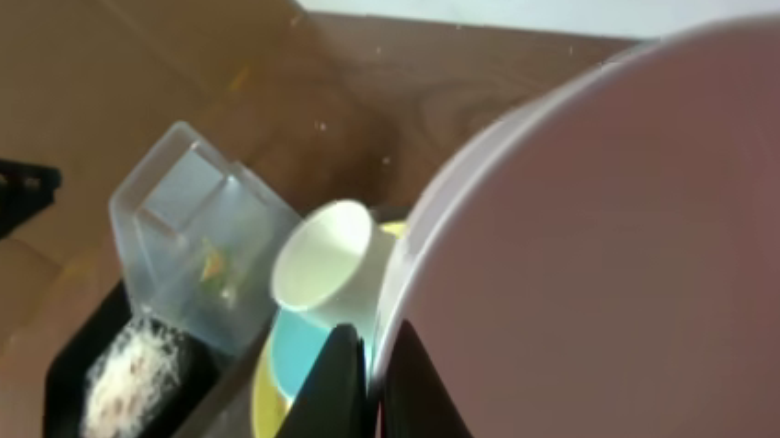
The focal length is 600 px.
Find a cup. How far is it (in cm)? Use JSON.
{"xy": [335, 253], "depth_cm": 35.3}
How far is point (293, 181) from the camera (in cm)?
66.2
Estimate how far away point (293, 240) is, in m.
0.39
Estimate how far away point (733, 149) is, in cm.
11.9
